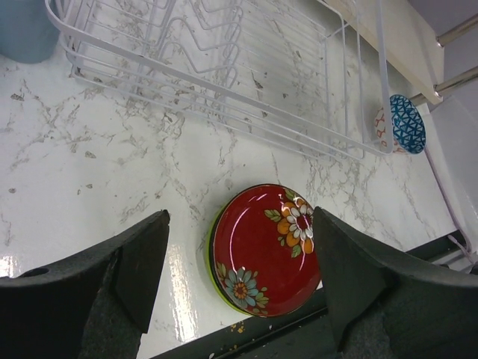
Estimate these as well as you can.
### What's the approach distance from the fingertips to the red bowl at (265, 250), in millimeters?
Estimated 84 millimeters.

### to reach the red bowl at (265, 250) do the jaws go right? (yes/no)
yes

